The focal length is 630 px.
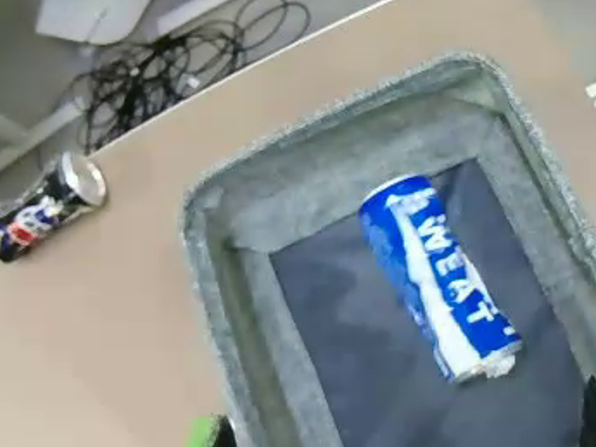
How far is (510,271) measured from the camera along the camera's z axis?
0.389 meters

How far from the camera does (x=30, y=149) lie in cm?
171.5

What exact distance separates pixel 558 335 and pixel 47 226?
1.329 ft

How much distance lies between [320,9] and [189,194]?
4.088ft

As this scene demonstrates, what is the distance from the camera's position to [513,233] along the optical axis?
1.293 ft

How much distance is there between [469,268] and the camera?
356 millimetres

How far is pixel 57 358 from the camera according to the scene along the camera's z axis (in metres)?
0.498

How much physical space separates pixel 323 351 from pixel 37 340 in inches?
10.42

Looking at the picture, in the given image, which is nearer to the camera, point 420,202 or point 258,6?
point 420,202

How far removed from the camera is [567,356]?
0.361 metres

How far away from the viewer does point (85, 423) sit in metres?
0.473

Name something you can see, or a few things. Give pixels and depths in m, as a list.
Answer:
- basket [227,225]: 0.428 m

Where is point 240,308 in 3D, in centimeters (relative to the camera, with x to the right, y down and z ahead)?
(-4.0, 5.8, 43.2)

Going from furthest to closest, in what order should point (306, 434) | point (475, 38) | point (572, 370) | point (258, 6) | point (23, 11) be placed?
point (23, 11)
point (258, 6)
point (475, 38)
point (306, 434)
point (572, 370)

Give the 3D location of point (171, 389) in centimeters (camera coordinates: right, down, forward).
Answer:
(-9.7, 12.3, 45.5)

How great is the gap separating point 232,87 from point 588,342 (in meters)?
0.338

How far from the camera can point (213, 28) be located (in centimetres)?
160.6

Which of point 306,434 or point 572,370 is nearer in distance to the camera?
point 572,370
